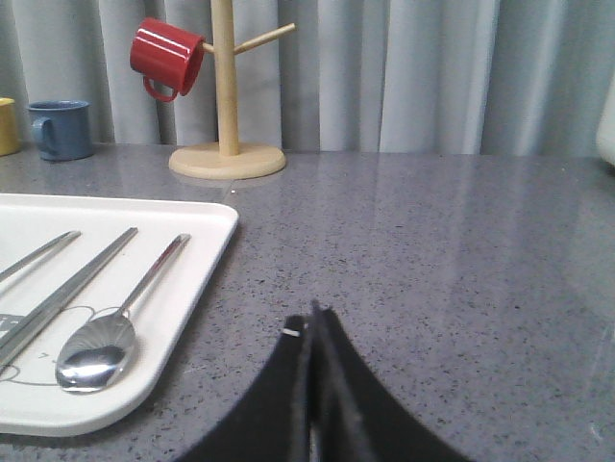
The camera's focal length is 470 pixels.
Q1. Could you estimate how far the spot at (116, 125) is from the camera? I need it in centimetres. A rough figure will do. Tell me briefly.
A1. The depth of the spot at (116, 125) is 71 centimetres.

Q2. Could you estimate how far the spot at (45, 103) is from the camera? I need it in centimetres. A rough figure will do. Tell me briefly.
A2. The depth of the spot at (45, 103) is 63 centimetres.

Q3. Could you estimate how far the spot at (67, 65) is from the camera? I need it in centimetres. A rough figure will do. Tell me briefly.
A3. The depth of the spot at (67, 65) is 69 centimetres.

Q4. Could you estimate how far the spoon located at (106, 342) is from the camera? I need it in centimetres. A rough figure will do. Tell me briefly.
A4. The depth of the spoon located at (106, 342) is 25 centimetres.

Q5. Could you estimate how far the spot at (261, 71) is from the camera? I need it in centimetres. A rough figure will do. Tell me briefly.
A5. The depth of the spot at (261, 71) is 66 centimetres.

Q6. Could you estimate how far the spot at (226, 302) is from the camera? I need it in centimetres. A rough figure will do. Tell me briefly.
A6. The depth of the spot at (226, 302) is 31 centimetres.

